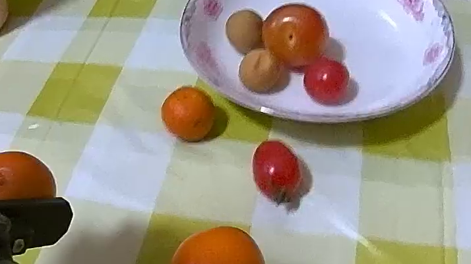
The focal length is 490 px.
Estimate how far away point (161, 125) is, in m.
0.31
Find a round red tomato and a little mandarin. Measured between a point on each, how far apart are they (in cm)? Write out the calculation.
Round red tomato: at (327, 81), depth ≈ 28.2 cm
Little mandarin: at (188, 114), depth ≈ 28.5 cm
Difference across the image ≈ 8.4 cm
Depth difference = 28.5 - 28.2 = 0.3 cm
Total distance = √(difference across the image² + depth difference²) = √(8.4² + 0.3²) = 8.4 cm
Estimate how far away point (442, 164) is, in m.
0.27
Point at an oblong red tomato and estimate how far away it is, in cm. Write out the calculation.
Pixel: (276, 170)
Edge pixels: (258, 191), (297, 155)
Apparent span = √((297 - 258)² + (191 - 155)²) = 53 px
Actual span ≈ 2.8 cm
Distance = focal length × actual span / apparent span = 490 × 2.8 / 53 = 25.9 cm
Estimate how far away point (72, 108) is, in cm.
32.6
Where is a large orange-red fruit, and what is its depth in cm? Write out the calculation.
Pixel: (295, 35)
Edge pixels: (275, 10), (316, 58)
Apparent span = √((316 - 275)² + (58 - 10)²) = 63 px
Actual span ≈ 3.9 cm
Distance = focal length × actual span / apparent span = 490 × 3.9 / 63 = 30.3 cm
